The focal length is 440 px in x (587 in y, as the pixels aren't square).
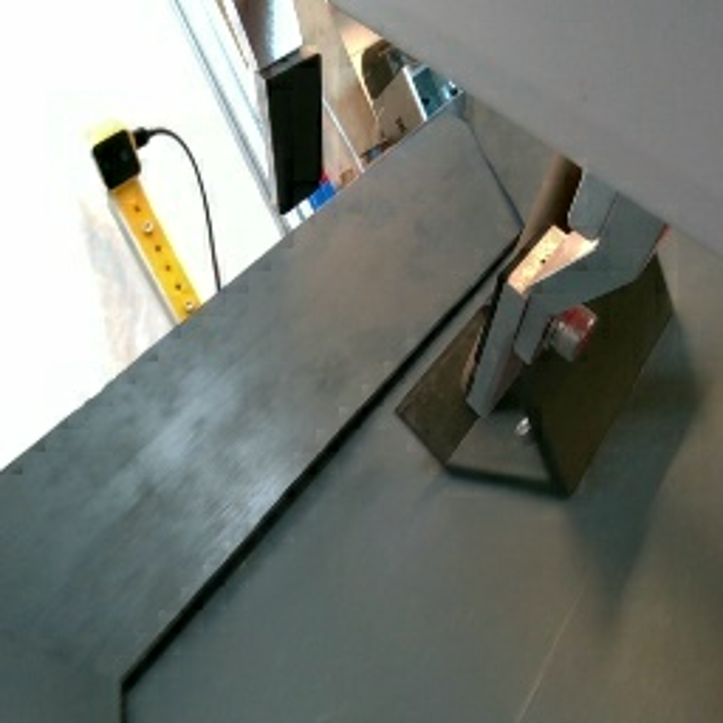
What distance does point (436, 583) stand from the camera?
20.5 cm

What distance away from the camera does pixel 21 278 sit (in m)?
0.493

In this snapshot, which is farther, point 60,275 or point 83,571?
point 60,275

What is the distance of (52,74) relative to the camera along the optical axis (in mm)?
509

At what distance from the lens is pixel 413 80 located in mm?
2836

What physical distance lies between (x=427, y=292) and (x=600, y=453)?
0.287 meters

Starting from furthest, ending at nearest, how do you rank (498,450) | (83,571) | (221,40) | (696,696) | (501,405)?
(221,40)
(83,571)
(501,405)
(498,450)
(696,696)

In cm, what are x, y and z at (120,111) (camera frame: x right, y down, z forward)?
(-28.4, -23.2, 53.4)

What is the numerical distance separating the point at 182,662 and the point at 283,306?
0.871ft

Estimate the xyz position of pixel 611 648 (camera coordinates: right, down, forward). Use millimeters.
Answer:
(81, 67, 138)

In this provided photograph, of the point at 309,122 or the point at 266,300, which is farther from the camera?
the point at 266,300

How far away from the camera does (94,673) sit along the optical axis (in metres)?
0.305

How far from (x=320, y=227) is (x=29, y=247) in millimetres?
331

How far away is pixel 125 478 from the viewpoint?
0.378 meters

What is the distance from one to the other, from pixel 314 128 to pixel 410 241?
0.369 m

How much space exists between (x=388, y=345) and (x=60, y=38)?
0.472 meters

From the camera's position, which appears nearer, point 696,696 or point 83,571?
point 696,696

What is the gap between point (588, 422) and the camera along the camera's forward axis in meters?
0.201

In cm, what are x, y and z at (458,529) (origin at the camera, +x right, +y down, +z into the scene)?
(5.3, 6.2, 22.1)

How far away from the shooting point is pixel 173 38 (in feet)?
1.826

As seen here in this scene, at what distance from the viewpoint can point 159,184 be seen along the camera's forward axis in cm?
55.0

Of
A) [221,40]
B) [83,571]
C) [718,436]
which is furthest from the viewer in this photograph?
[221,40]

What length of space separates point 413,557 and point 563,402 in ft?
0.306
